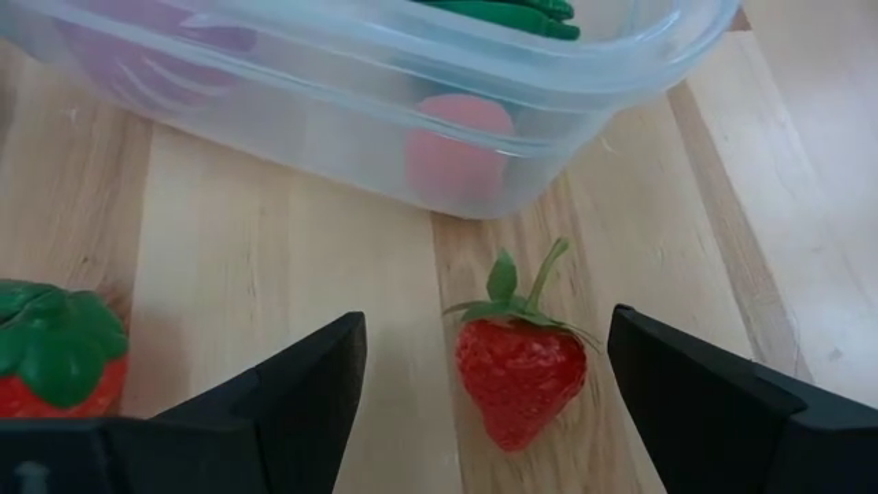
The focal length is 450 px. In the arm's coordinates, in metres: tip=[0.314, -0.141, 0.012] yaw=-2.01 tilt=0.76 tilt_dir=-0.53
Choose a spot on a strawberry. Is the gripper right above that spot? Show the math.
Strawberry: at (521, 369)
Going straight down, the gripper lands at: (484, 329)
Gap right in the picture ≈ 0.007 m
Gap up in the picture ≈ -0.011 m
Picture right, in the arm's axes = (cos(yaw), sin(yaw)) = (cos(-2.01), sin(-2.01)) = (-0.425, -0.905)
Picture up, in the arm's axes = (-sin(yaw), cos(yaw)) = (0.905, -0.425)
Move = gap right × picture right + gap up × picture up = 0.007 × (-0.425, -0.905) + (-0.011) × (0.905, -0.425) = (-0.013, -0.002) m
Goal = tip + move = (0.314, -0.141) + (-0.013, -0.002) = (0.301, -0.143) m
Distance to move = √((-0.013)² + (-0.002)²) = 0.013 m
Lined up (within 0.02 m)? 0.013 < 0.02, so yes
